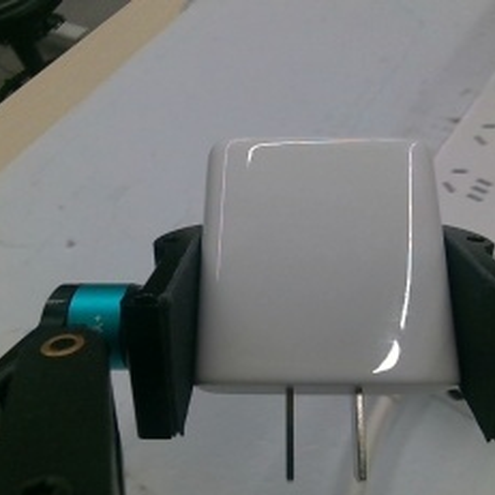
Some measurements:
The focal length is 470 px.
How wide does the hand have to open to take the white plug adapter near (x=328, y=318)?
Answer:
about 4.8 centimetres
